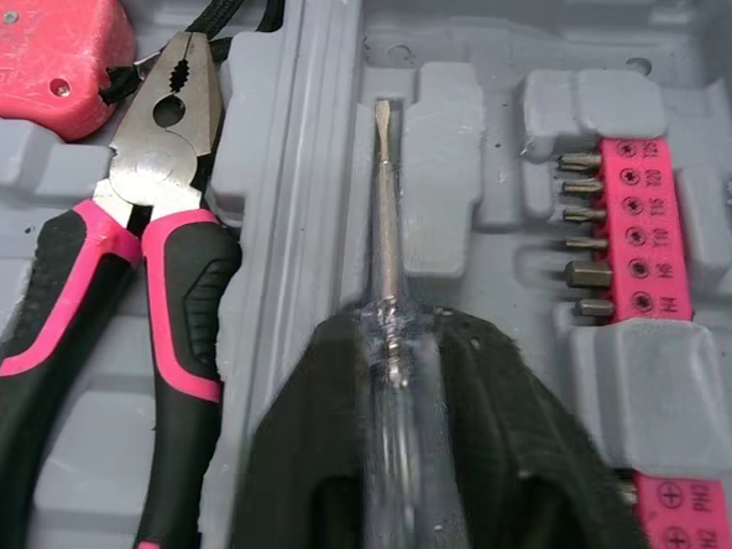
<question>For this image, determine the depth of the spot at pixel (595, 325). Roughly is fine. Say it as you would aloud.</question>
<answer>eleven centimetres</answer>
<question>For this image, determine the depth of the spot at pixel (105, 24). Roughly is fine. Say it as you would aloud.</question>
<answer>thirteen centimetres</answer>
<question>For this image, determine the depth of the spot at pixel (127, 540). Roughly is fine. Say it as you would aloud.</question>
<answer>ten centimetres</answer>
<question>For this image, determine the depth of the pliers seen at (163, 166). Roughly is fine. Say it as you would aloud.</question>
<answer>twelve centimetres</answer>
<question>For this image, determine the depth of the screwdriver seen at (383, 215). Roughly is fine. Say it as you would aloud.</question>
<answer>eleven centimetres</answer>
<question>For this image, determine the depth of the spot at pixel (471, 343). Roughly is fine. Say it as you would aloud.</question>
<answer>eight centimetres</answer>
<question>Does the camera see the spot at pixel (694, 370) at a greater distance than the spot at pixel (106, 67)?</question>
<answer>no</answer>
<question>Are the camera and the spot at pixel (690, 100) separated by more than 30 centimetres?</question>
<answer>no</answer>
